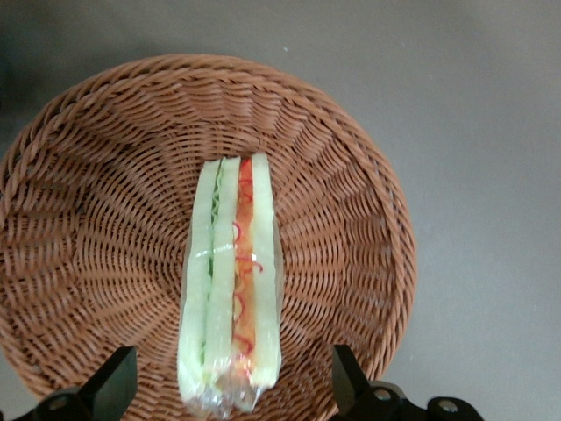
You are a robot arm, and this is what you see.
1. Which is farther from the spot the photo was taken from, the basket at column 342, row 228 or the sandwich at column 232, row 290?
My answer is the basket.
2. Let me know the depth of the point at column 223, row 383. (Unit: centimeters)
I'd say 19 centimeters.
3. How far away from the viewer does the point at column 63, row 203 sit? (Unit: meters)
Maybe 0.24 meters.
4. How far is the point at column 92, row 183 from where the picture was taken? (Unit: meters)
Somewhere near 0.25 meters.
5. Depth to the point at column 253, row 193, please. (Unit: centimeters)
I'd say 22 centimeters.
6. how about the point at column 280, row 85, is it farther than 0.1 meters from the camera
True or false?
True
